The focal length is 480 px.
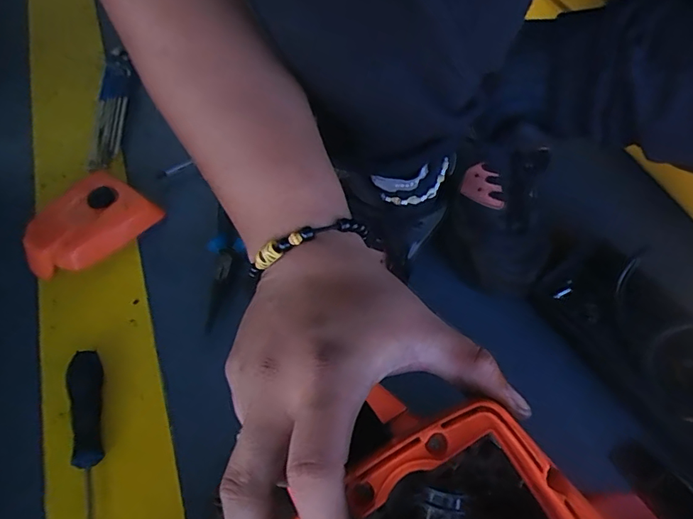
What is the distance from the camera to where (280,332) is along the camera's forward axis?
21.6 cm

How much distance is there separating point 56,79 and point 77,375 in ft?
1.534

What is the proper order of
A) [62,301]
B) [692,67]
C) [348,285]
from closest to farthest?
1. [348,285]
2. [692,67]
3. [62,301]

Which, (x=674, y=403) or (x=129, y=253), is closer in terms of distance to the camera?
(x=674, y=403)

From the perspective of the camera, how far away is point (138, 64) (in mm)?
266

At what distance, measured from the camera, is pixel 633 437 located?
396 millimetres

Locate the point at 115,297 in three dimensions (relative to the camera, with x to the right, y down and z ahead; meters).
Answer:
(-0.227, 0.037, 0.483)

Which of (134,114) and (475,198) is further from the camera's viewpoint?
(134,114)

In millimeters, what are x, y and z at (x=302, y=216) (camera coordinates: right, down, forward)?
(-23, -22, 250)

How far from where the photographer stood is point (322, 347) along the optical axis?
0.205 metres

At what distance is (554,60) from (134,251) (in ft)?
1.419

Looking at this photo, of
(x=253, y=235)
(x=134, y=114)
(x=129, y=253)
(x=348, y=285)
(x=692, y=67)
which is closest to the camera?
(x=348, y=285)

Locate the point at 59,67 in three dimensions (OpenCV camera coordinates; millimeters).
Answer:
(-411, -277, 707)

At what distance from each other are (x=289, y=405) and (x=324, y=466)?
0.105ft

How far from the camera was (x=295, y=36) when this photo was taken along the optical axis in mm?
236

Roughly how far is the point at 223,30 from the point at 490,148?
0.828 ft

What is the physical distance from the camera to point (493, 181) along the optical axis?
0.432 m

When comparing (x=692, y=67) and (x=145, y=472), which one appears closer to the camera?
(x=692, y=67)

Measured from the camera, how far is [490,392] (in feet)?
0.711

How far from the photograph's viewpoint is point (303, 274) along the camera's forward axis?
239 mm

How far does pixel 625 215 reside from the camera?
0.470 metres

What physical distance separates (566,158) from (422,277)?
0.607ft

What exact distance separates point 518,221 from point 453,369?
0.863ft
